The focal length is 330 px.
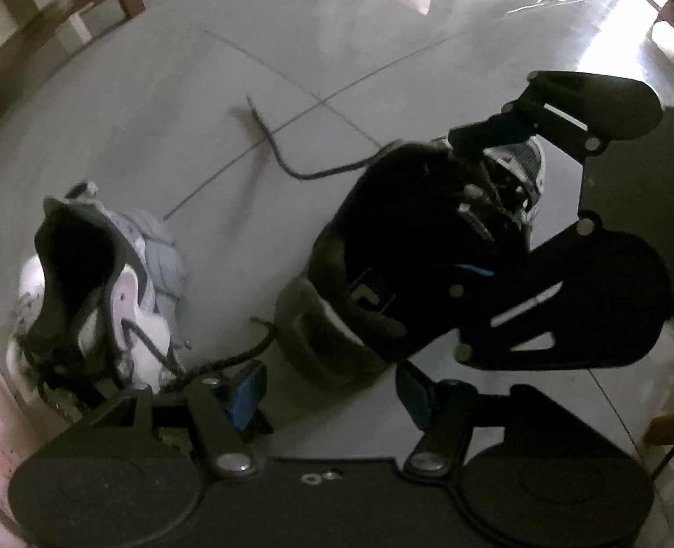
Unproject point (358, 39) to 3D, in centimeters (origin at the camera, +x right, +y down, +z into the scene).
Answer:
(2.5, -27.2, 31.0)

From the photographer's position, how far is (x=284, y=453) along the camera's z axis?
8.22 inches

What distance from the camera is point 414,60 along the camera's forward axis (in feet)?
0.987

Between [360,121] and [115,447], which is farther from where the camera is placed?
[360,121]

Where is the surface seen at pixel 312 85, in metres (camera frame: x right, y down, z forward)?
(-0.024, -0.186, 0.285)

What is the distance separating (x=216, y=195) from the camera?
0.825ft

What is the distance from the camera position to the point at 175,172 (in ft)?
0.850

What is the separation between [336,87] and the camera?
284mm

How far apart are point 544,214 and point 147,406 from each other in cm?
31.6

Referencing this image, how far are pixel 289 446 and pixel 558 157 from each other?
14.56 inches

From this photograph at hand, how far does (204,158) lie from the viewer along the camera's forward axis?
0.857 ft

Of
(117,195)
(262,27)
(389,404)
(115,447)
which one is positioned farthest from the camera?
(262,27)

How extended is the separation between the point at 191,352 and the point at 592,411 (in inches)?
13.64

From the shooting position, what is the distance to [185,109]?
0.921 ft

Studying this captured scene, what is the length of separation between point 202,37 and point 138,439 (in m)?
0.452

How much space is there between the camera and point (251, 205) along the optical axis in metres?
0.250

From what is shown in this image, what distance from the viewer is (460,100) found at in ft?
0.933

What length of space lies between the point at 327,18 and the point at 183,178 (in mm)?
277

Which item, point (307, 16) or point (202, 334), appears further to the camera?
point (307, 16)

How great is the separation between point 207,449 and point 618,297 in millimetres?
131

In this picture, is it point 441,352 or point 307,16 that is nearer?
point 441,352

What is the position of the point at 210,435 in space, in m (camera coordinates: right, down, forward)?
(-0.030, 0.037, 0.066)

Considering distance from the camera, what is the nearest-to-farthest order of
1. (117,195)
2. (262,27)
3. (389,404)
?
1. (389,404)
2. (117,195)
3. (262,27)
